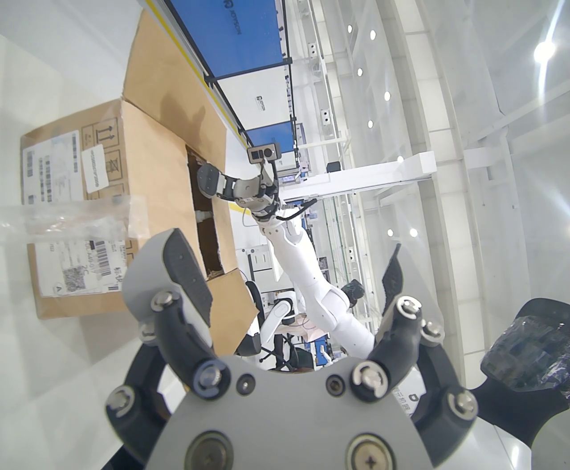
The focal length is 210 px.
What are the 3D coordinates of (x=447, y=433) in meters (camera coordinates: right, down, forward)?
(0.046, 0.059, 0.056)

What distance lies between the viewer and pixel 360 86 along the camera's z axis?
6355 millimetres

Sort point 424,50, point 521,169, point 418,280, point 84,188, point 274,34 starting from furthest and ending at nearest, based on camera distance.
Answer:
point 424,50 > point 521,169 > point 274,34 > point 84,188 > point 418,280

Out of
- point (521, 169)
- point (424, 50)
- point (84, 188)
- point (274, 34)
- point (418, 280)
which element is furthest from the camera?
point (424, 50)

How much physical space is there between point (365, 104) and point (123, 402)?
784.8cm

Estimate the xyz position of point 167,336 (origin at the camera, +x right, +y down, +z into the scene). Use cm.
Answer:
(-4.2, 3.4, 7.0)

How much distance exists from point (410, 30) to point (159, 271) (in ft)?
23.831

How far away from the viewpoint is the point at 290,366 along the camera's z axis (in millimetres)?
2569

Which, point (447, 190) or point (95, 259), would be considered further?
point (447, 190)

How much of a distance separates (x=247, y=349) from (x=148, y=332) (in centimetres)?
225.1

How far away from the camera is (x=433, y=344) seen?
0.249 feet

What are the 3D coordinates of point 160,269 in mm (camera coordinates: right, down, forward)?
(-52, 14, 83)

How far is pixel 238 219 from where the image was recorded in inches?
128.53

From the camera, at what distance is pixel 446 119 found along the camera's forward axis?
4642mm

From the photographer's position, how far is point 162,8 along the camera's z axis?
5.663 ft

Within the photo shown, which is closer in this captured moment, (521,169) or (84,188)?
(84,188)

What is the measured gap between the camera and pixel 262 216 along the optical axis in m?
0.456

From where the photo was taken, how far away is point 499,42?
312.3 cm

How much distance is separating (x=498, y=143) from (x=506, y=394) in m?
5.439

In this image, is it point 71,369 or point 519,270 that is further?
point 519,270

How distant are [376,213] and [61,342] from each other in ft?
25.033

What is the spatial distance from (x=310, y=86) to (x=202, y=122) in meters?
7.097

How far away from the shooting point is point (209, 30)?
6.692 feet
